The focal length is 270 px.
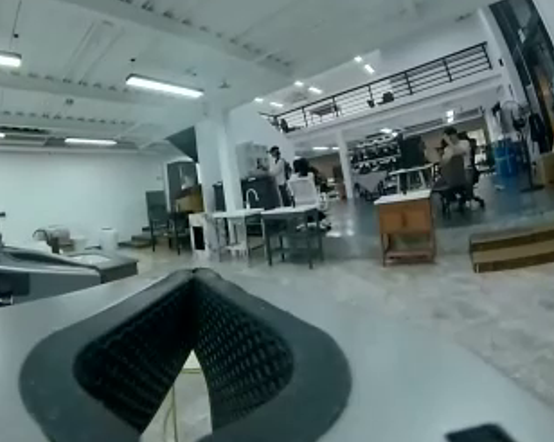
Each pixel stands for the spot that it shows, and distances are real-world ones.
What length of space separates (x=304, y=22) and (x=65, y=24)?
2.682 meters

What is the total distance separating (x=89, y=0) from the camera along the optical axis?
4.265 ft

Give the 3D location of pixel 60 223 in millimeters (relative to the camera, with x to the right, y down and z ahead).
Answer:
(-4307, 328, 4484)

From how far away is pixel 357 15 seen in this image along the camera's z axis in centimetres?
271.4

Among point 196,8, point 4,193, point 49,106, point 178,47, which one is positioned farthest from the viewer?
point 4,193

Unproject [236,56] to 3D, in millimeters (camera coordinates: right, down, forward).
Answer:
(-404, -1965, 2857)

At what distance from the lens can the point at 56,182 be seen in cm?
434.4

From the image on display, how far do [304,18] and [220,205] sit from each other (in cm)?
358.5

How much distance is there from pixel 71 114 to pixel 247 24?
12.618ft

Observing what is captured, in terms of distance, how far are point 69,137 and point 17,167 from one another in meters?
1.338

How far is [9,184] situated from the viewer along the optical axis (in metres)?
3.769

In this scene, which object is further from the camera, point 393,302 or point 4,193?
point 4,193

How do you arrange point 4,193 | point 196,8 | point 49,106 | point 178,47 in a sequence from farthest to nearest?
point 4,193
point 49,106
point 178,47
point 196,8

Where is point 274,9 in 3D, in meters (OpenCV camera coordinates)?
(0.104, -2.155, 2.312)

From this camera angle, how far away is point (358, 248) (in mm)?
3989

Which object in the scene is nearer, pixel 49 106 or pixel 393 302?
pixel 393 302

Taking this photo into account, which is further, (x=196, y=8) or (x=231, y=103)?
(x=231, y=103)

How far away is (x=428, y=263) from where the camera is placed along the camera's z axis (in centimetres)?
326.3

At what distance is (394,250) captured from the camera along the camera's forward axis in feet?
11.842

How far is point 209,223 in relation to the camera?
4.742m

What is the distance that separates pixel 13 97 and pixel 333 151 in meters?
6.169

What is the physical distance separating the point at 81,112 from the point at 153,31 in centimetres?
320.0

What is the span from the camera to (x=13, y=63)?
1.446 m
